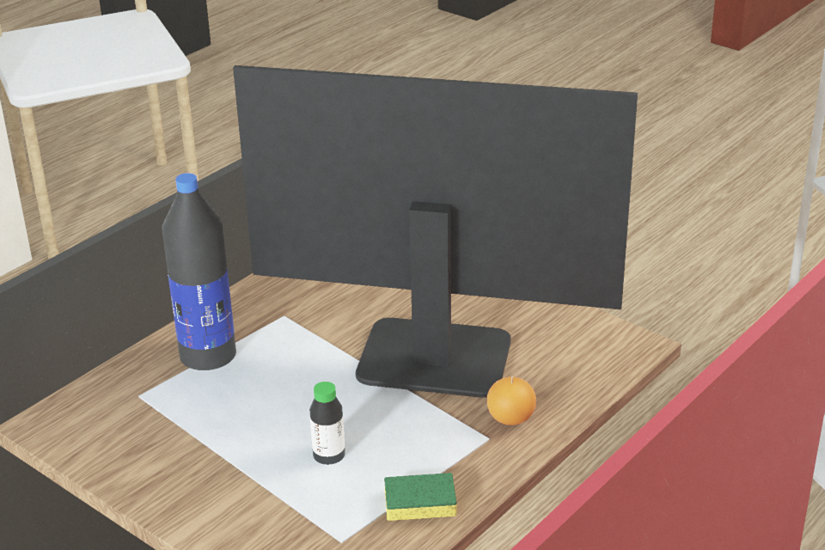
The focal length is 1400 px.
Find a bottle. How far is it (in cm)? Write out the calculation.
Position in the image: (326, 424)
Edges: (310, 424), (343, 422)
Apparent size = sqrt((343 - 310)^2 + (424 - 422)^2) = 33 px
Physical size: about 4.5 cm
Distance = focal length * physical size / apparent size = 1400 * 4.5 / 33 = 190.9 cm
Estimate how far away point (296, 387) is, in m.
2.098
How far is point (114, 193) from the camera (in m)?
3.831
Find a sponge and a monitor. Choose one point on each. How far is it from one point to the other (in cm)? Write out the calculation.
Sponge: pixel (420, 496), depth: about 185.3 cm
Monitor: pixel (437, 203), depth: about 199.3 cm
Gap across the image: about 39.6 cm
Depth gap = 199.3 - 185.3 = 14.0 cm
Straight-line distance = sqrt(gap across the image^2 + depth gap^2) = sqrt(39.6^2 + 14.0^2) = 42.0 cm
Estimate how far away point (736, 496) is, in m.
1.881
